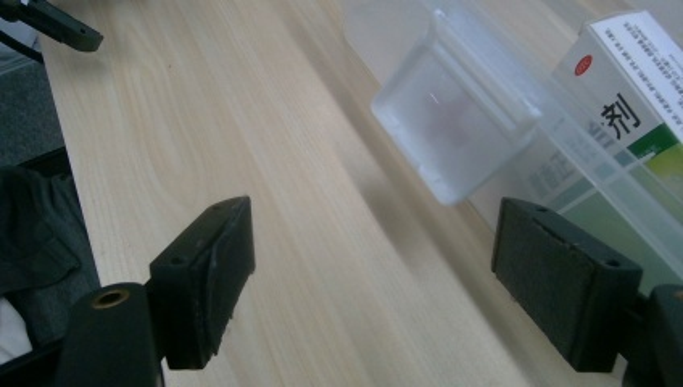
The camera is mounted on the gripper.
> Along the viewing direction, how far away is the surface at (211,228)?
About 8 cm.
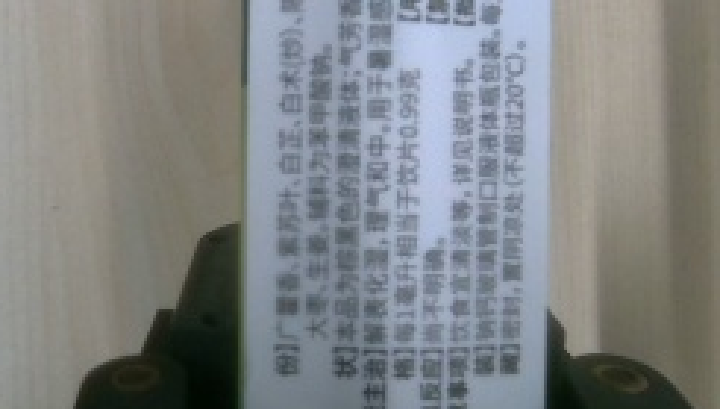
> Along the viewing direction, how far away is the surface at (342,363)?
About 7 cm.
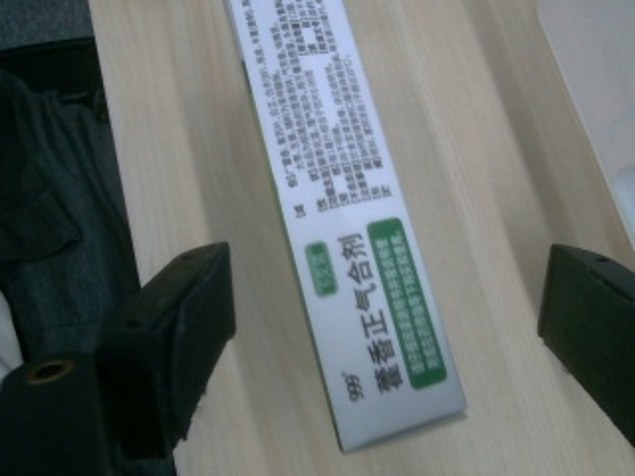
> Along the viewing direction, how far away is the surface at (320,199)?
About 10 cm.
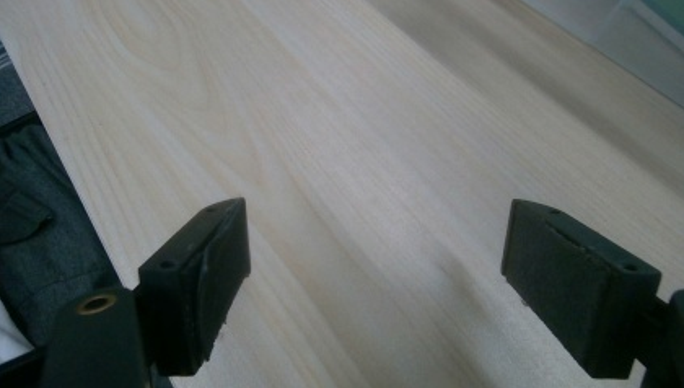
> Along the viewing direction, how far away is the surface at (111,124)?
About 16 cm.
